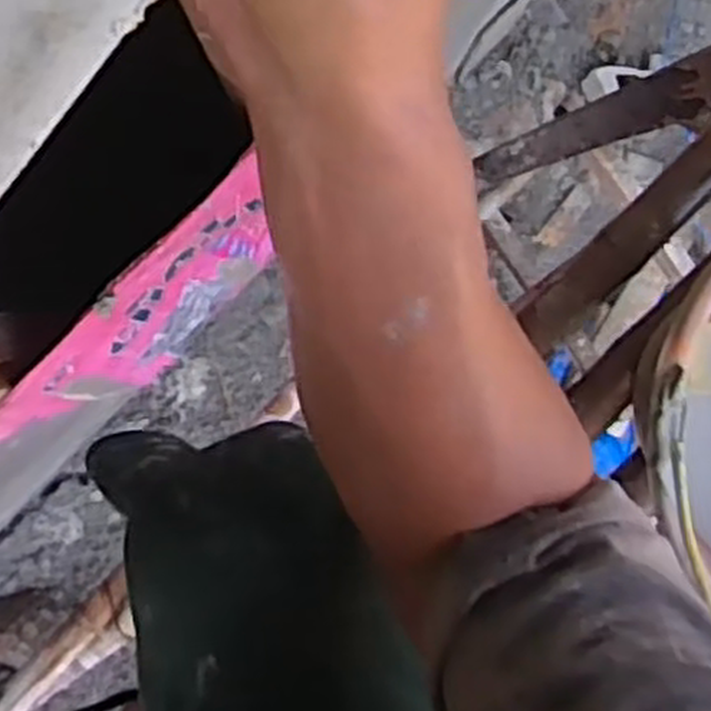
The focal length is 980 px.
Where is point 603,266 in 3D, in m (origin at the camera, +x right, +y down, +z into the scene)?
(0.198, -0.070, 0.758)

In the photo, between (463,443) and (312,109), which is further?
(463,443)

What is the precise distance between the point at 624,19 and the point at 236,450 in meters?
2.261

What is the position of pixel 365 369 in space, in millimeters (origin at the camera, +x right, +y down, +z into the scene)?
(4, 4, 285)

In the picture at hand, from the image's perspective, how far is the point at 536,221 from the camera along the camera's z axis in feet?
7.980

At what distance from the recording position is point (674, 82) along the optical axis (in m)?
1.061

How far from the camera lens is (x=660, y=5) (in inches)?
93.40

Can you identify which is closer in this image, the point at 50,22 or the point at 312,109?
the point at 50,22

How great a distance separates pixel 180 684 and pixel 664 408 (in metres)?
0.306

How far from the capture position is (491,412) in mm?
300

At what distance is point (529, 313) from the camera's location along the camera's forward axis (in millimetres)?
762

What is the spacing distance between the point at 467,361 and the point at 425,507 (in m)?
0.062

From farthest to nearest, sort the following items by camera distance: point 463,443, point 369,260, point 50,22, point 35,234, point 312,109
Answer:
point 35,234, point 463,443, point 369,260, point 312,109, point 50,22

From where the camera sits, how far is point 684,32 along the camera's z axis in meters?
2.369

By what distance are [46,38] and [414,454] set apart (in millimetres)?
202

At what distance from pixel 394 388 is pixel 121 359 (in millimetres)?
1080

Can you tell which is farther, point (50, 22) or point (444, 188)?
point (444, 188)

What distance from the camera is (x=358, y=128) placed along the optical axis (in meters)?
0.216

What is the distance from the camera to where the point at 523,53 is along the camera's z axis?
230.9 centimetres

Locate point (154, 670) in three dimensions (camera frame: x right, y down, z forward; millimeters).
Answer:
(-83, 134, 446)

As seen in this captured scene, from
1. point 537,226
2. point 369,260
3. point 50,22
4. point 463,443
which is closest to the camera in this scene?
point 50,22

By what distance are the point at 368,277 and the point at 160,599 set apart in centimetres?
21.9

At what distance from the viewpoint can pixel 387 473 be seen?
0.321m
